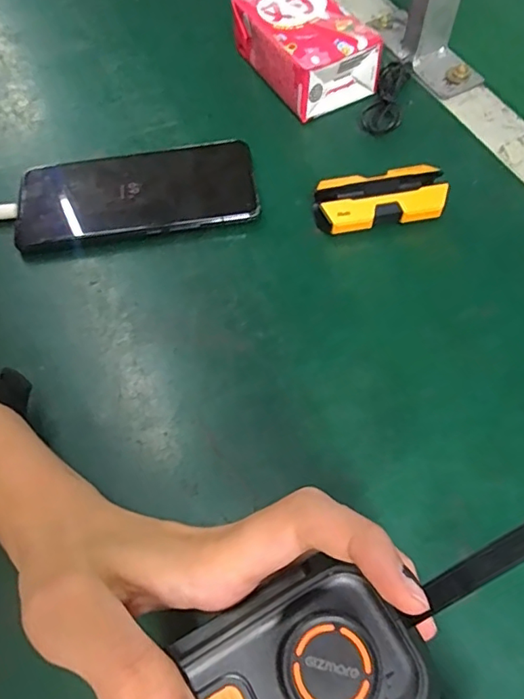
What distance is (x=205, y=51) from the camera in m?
0.434

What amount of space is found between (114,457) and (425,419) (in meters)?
0.162

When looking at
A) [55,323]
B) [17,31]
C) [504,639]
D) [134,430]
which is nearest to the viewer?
[504,639]

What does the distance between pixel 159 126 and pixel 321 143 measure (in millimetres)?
120

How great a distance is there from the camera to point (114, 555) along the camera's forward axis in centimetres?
16.5

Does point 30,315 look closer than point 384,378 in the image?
No

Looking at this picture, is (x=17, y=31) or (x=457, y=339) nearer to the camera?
(x=457, y=339)

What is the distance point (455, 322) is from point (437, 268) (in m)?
0.037

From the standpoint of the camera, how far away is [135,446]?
0.273 metres

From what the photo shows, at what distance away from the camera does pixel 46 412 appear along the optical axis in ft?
0.934

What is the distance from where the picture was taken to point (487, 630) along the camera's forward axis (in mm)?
228

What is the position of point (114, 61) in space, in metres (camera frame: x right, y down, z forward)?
(-0.119, -0.233, 0.426)

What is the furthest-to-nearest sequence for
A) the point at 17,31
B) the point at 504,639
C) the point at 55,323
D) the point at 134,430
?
the point at 17,31, the point at 55,323, the point at 134,430, the point at 504,639

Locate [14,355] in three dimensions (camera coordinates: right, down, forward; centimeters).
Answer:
(-14.1, 0.4, 30.1)

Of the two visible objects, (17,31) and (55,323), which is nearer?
(55,323)

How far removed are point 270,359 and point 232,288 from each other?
5.4 centimetres

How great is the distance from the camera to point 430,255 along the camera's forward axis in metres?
0.323

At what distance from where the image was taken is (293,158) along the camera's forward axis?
0.376m

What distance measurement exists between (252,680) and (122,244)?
10.23 inches

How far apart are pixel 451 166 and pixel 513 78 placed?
27.5cm

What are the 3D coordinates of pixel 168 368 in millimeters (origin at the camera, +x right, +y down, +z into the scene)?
(-52, 10, 294)

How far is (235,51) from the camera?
1.405 feet

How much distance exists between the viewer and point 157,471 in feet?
0.872
